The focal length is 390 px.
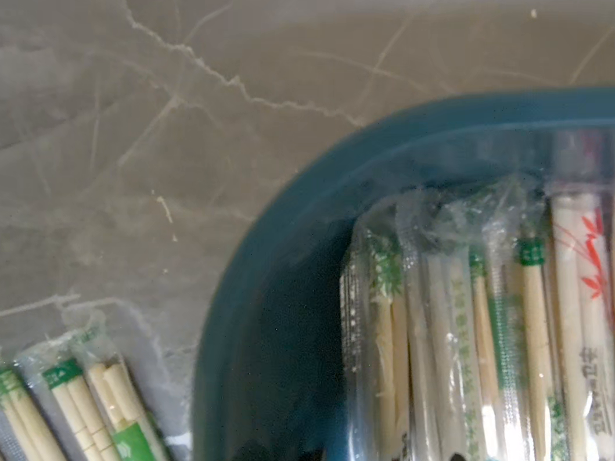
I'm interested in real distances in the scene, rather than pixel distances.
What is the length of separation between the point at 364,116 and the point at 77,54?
3.76 inches

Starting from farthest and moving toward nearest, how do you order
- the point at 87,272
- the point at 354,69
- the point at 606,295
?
the point at 87,272
the point at 354,69
the point at 606,295

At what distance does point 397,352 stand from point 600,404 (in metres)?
0.061

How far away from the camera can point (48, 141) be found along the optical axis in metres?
0.148

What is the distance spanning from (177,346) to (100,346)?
27mm

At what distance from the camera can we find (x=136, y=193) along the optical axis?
0.141m

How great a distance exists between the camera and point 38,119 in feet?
0.487

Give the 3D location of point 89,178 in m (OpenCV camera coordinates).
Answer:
(-0.070, -0.015, 0.145)

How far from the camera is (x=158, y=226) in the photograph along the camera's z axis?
0.459ft

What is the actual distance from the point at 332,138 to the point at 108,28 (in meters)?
0.080

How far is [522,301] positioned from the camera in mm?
103

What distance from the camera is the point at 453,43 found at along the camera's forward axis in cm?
11.7

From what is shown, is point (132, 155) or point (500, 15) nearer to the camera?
point (500, 15)

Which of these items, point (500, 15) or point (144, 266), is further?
point (144, 266)

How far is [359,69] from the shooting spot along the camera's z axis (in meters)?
0.124

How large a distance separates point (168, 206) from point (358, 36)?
80mm

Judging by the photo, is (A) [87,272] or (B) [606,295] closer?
(B) [606,295]

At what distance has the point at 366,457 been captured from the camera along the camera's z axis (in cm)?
10.5

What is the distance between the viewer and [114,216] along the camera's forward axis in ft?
0.470

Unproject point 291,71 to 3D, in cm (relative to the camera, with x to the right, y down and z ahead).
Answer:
(-0.4, -4.7, 12.9)

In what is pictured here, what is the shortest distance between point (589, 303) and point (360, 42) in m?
0.100

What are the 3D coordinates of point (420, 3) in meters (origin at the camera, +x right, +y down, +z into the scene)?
(0.036, -0.065, 0.119)

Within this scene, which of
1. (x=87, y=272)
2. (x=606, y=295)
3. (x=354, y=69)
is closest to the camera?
(x=606, y=295)
